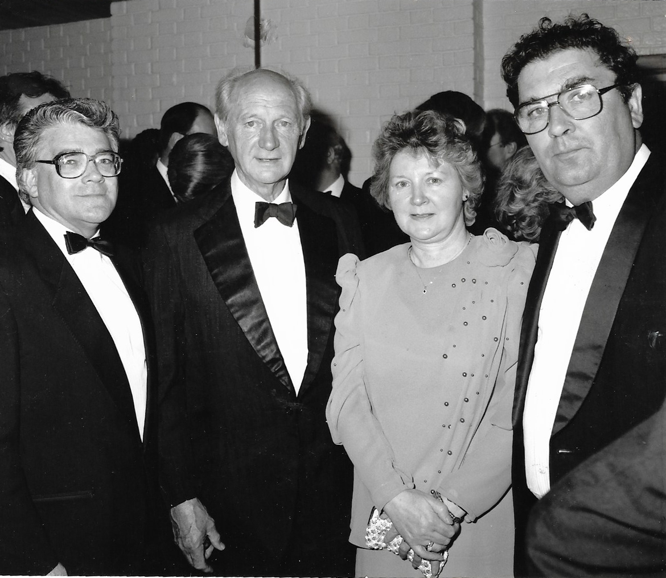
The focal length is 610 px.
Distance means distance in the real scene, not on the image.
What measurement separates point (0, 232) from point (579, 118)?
1706 mm

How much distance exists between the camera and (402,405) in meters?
1.88

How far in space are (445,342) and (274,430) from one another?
682mm

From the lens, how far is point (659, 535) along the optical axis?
1194mm

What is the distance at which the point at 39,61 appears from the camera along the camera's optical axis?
220 inches

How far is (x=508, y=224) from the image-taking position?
80.9 inches

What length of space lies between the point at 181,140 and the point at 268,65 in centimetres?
259

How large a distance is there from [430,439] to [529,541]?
68 centimetres

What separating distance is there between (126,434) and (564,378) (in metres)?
1.27

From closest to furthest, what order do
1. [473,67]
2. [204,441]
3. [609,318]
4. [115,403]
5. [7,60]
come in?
[609,318]
[115,403]
[204,441]
[473,67]
[7,60]

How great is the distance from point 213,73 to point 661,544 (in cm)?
456

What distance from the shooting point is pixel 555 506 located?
3.59 ft

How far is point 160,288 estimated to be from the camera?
2.07 metres

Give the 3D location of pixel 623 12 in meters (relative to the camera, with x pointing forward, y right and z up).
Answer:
(4.67, 2.22, 2.12)

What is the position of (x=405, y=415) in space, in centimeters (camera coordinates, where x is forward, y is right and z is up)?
(187, 22, -39)

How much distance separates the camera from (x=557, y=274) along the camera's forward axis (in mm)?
1687

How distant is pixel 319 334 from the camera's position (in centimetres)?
209

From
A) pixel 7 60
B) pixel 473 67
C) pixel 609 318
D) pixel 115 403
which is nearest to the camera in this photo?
pixel 609 318

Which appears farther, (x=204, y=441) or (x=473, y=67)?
(x=473, y=67)

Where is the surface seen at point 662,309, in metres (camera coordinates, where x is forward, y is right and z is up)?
(1.42, 0.77, -0.05)

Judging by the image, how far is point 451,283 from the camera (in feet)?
6.20

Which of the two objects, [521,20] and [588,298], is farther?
[521,20]

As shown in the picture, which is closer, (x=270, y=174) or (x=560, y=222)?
(x=560, y=222)
